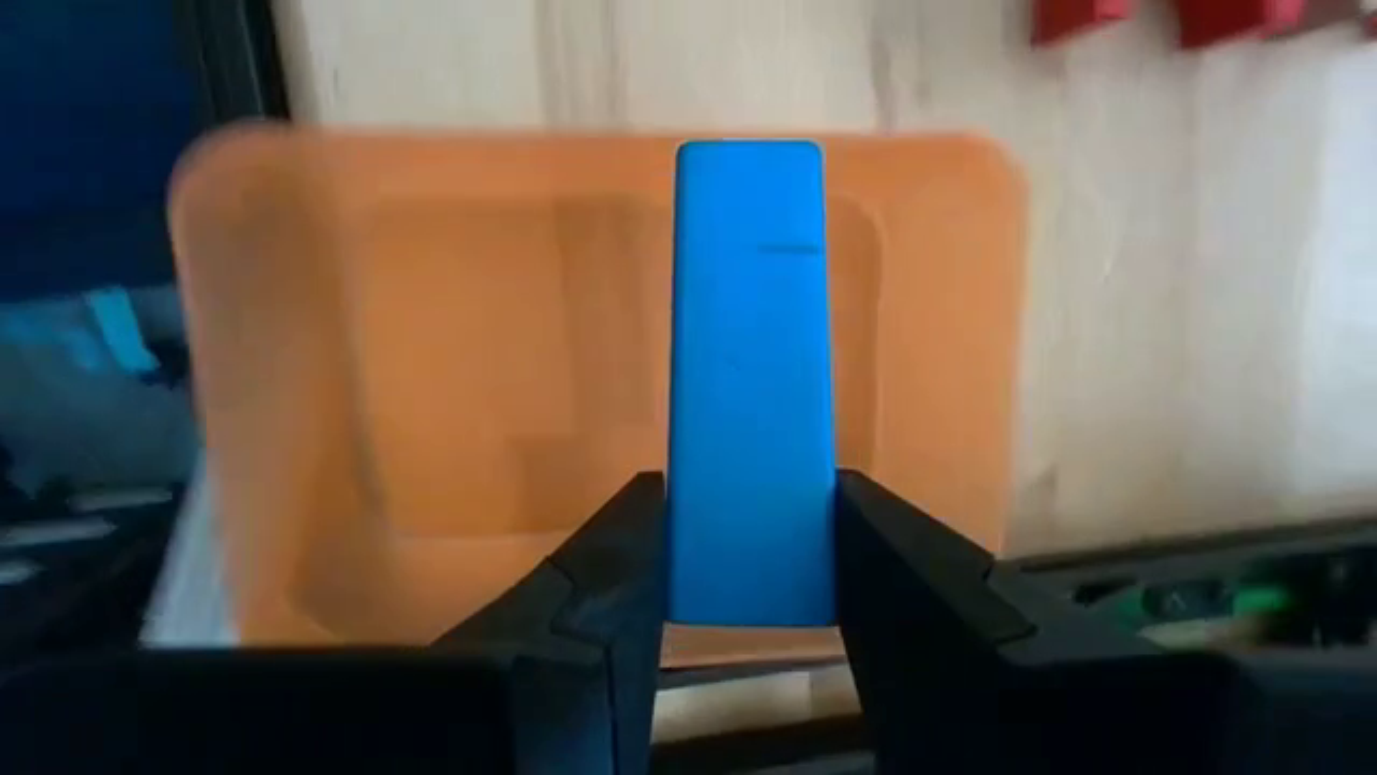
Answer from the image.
Let me know the length of the long blue block.
A: 0.05 m
B: 0.03 m
C: 0.07 m
D: 0.11 m
Answer: C
For the long blue block and the orange tray, whose distance to the camera is larger?
A: the long blue block
B: the orange tray
Answer: B
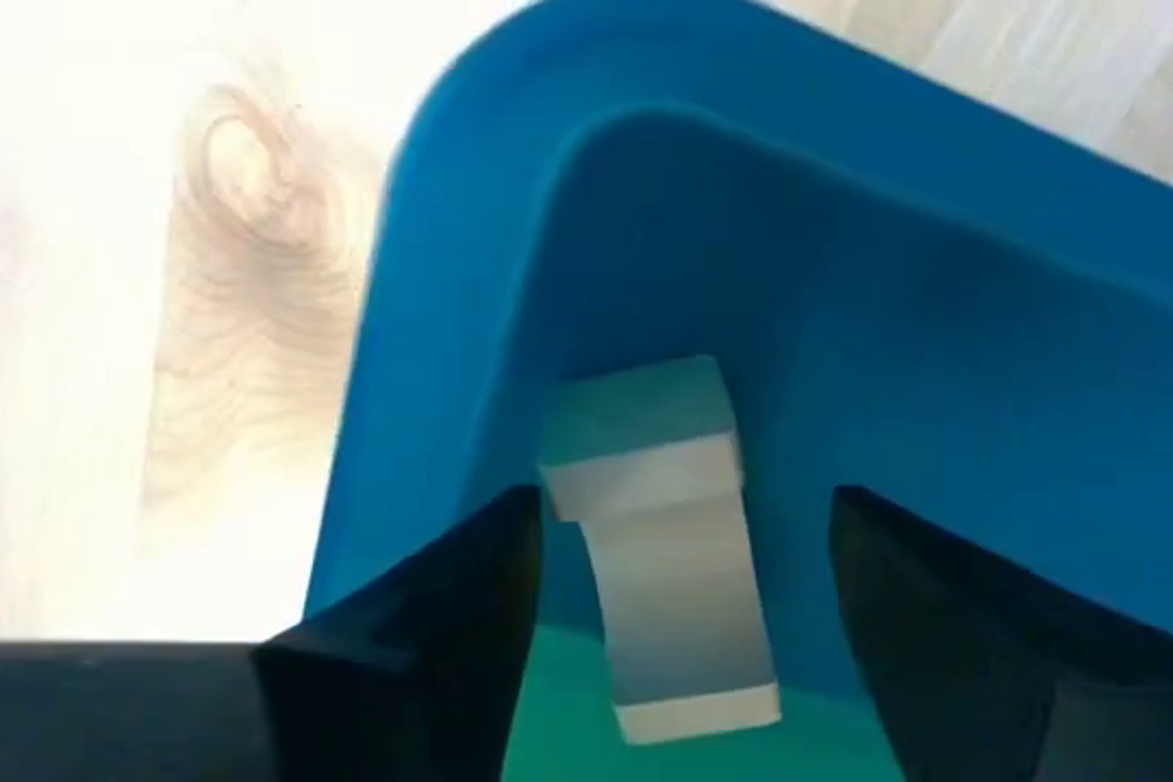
Let me know the length of the pale green block.
A: 0.03 m
B: 0.14 m
C: 0.31 m
D: 0.07 m
Answer: D
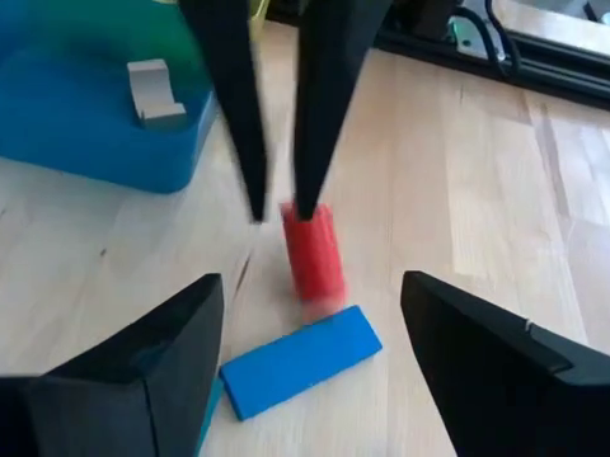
Let me know the length of the blue bar.
A: 0.09 m
B: 0.06 m
Answer: A
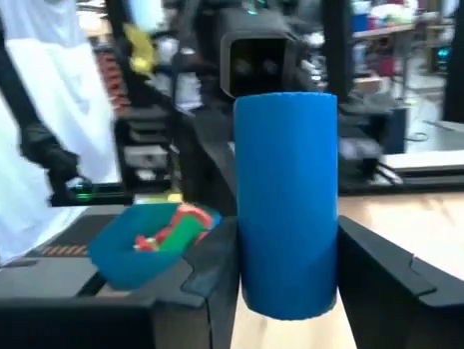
Let me know the length of the blue cylinder block.
A: 0.06 m
B: 0.03 m
Answer: A
